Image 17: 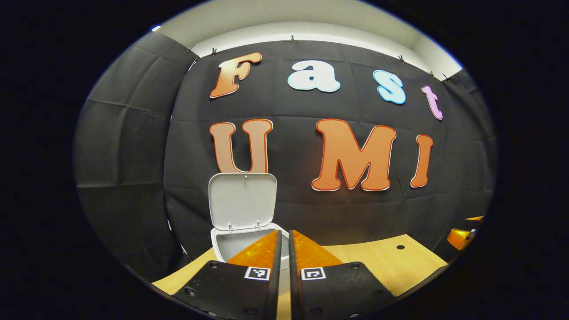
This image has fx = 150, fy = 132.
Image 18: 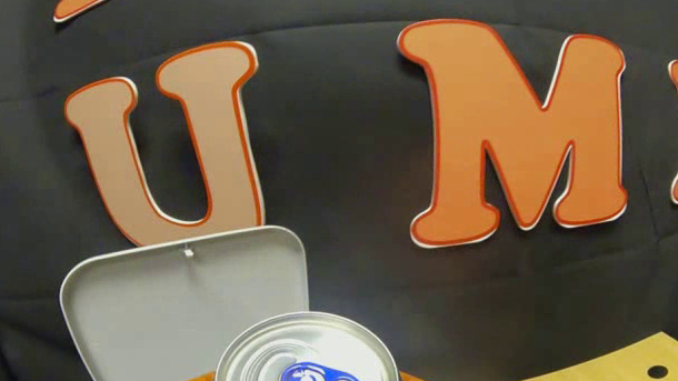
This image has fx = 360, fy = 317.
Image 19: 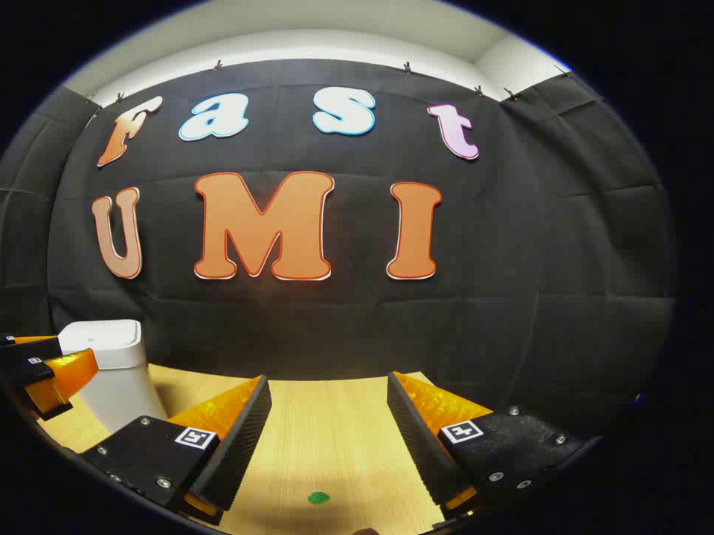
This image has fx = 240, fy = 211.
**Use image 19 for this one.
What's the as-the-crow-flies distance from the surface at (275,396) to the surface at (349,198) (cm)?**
About 63.0 cm.

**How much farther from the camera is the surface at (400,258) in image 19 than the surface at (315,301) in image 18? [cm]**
19.0 cm.

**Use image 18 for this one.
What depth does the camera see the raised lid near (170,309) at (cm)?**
About 22.9 cm.

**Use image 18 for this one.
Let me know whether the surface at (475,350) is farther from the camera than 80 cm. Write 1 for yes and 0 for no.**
0

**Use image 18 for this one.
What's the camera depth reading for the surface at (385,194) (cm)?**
About 43.0 cm.

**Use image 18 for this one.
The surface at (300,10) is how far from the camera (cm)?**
About 39.2 cm.

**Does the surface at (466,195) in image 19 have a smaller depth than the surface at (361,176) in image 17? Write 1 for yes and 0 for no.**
0

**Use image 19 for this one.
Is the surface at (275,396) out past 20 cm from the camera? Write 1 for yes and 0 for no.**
1

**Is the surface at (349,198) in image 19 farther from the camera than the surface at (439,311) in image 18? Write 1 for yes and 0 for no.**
1

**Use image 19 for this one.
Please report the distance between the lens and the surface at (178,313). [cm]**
About 50.8 cm.

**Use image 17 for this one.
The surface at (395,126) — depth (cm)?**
About 49.7 cm.

